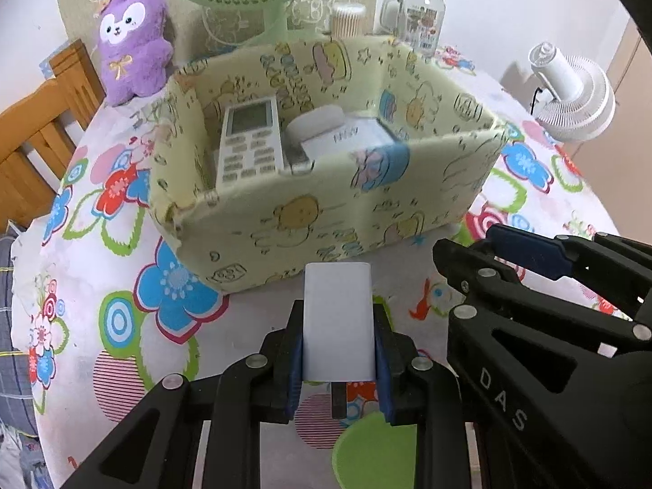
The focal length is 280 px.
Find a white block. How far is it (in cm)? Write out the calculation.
Position in the image: (338, 319)
Opposite edges: (303, 322), (374, 322)
Span in pixels = 374 − 303 = 71 px
True span ≈ 2.5 cm
Distance = focal length × true span / span in pixels = 280 × 2.5 / 71 = 9.9 cm
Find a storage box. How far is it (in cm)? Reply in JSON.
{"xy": [332, 211], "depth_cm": 12.7}
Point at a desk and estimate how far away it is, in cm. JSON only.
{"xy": [107, 265], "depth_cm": 18.2}
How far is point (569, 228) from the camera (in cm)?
22.1
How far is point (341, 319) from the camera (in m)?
0.095
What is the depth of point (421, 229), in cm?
19.2
